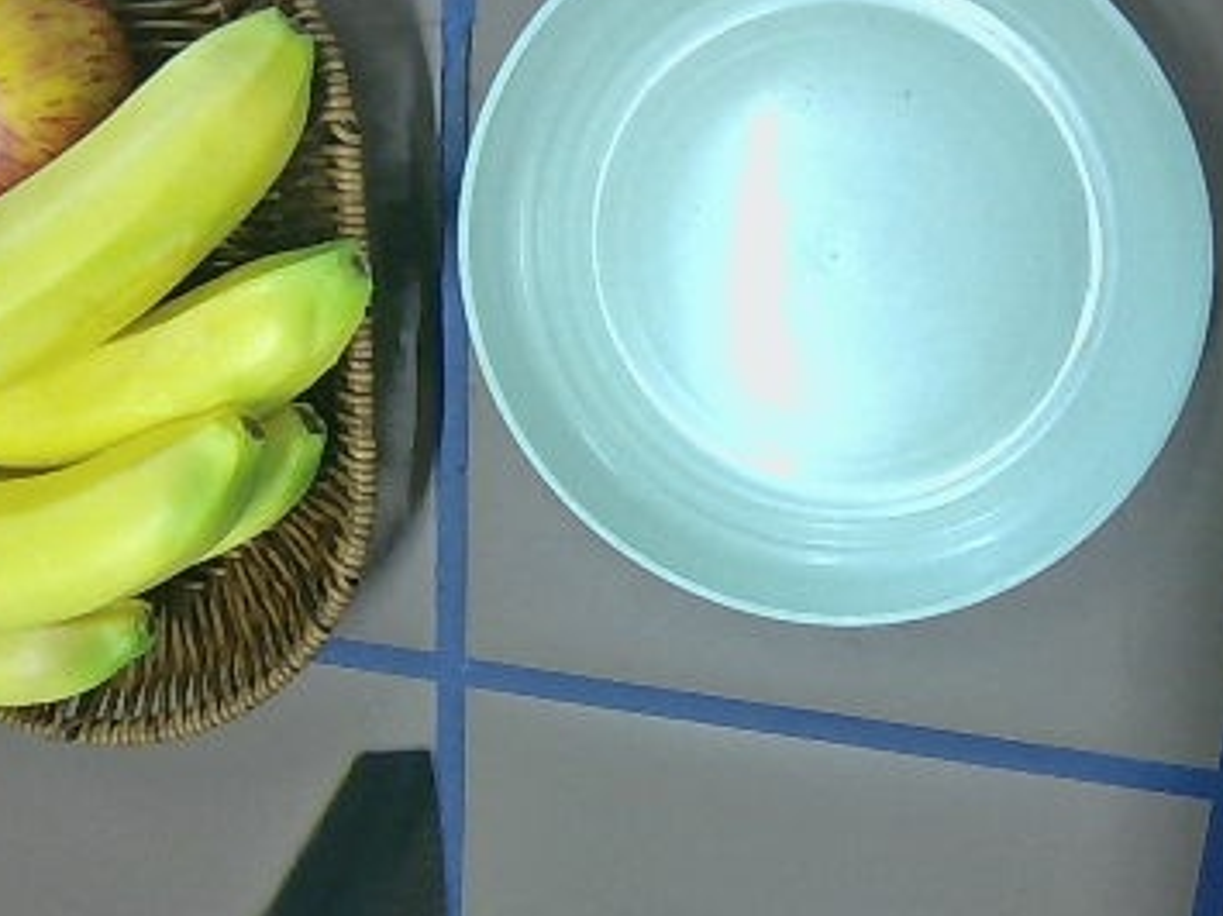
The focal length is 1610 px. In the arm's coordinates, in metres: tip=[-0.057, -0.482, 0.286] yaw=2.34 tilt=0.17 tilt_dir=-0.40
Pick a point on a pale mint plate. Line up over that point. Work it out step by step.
Pale mint plate: at (835, 256)
Spot straight below the gripper: (1037, 252)
Error right in the picture ≈ -0.053 m
Error up in the picture ≈ -0.002 m
Picture right, in the arm's axes = (cos(yaw), sin(yaw)) = (cos(2.34), sin(2.34)) = (-0.696, 0.718)
Picture up, in the arm's axes = (-sin(yaw), cos(yaw)) = (-0.718, -0.696)
Move = error right × picture right + error up × picture up = -0.053 × (-0.696, 0.718) + (-0.002) × (-0.718, -0.696) = (0.038, -0.037) m
Goal = tip + move = (-0.057, -0.482) + (0.038, -0.037) = (-0.019, -0.519) m
Distance to move = √(0.038² + (-0.037)²) = 0.053 m
Lined up already (within 0.02 m)? 0.053 ≥ 0.02, so no
